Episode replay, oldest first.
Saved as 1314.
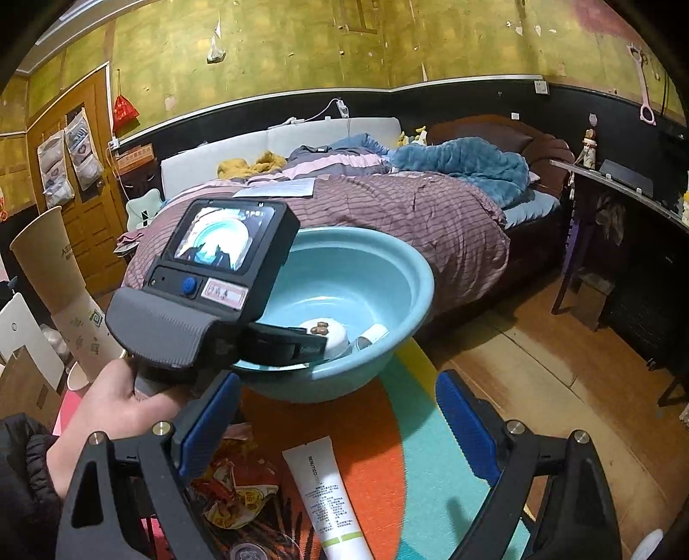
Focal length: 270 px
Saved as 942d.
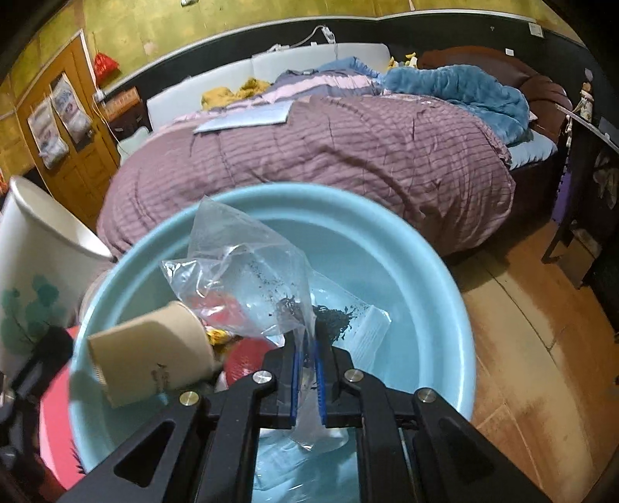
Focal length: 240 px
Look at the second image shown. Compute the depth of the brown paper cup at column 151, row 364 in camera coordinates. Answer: 0.123 meters.
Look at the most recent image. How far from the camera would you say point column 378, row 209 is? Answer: The camera is 0.146 meters from point column 378, row 209.
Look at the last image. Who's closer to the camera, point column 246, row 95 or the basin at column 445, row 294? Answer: The basin at column 445, row 294 is nearer the lens.
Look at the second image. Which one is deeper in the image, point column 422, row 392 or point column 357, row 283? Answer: That's point column 357, row 283.
